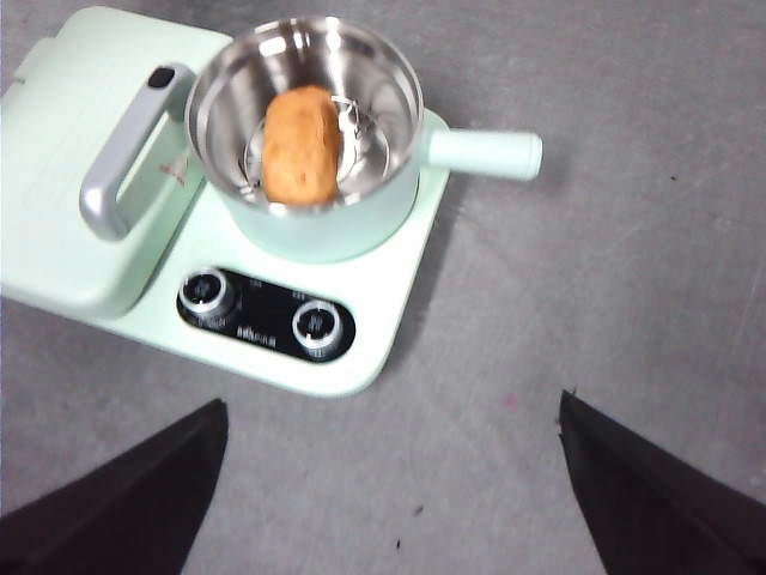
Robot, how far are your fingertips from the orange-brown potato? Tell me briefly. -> Something like 0.262 m.
